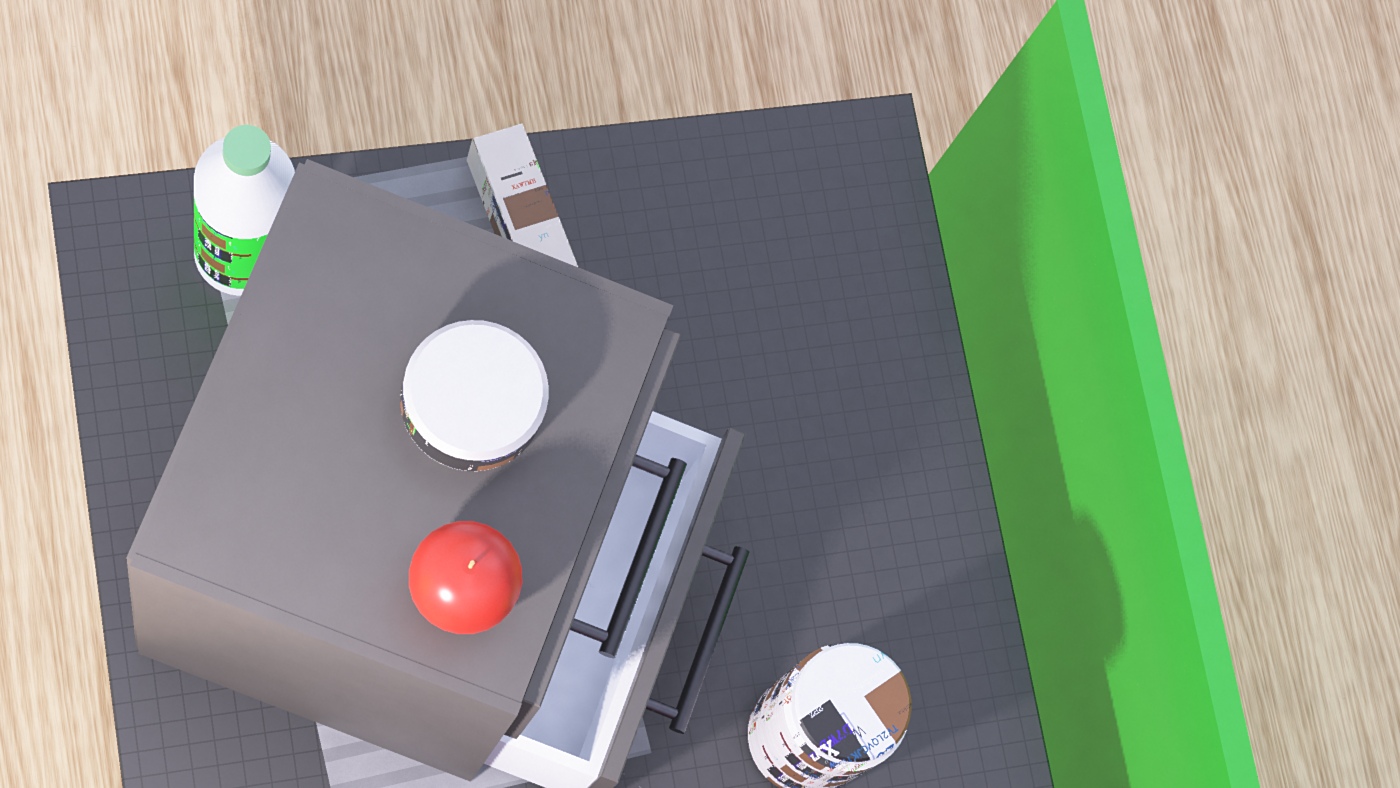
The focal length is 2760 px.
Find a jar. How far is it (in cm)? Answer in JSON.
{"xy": [830, 718], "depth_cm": 176.9}
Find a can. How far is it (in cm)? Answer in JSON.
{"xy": [474, 395], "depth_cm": 160.9}
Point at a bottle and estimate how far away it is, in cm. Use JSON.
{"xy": [236, 204], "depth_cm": 177.6}
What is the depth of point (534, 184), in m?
1.94
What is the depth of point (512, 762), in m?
1.82
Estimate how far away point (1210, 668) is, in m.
1.84
